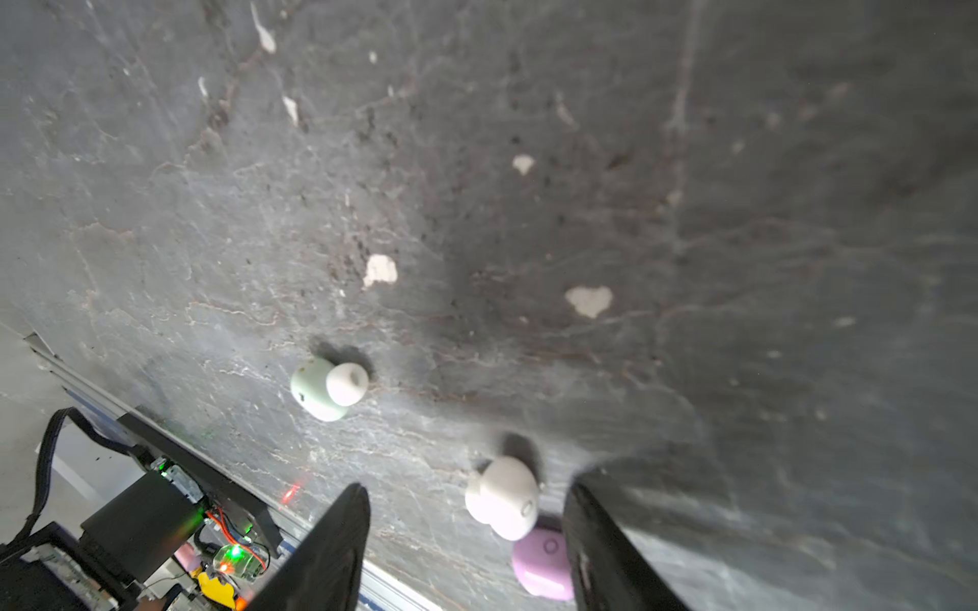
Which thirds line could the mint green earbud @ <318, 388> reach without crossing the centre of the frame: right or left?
left
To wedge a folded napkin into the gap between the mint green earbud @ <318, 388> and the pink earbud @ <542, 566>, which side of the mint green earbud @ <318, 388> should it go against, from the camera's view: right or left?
right
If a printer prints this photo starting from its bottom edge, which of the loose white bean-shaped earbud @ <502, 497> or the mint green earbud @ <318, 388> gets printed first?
the loose white bean-shaped earbud
